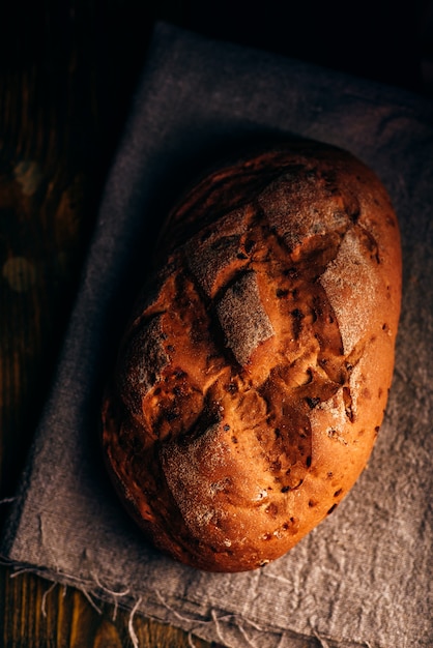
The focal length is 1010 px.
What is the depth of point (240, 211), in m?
0.569
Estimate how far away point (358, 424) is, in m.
0.549
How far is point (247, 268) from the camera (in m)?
0.554
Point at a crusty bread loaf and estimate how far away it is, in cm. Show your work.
Position in the image: (258, 356)
Opposite edges: (190, 564), (323, 145)
Span in pixels = √((323 - 190)² + (564 - 145)²) = 440 px
Real span ≈ 24.0 cm
Distance = focal length · real span / span in pixels = 1010 · 24.0 / 440 = 55.1 cm
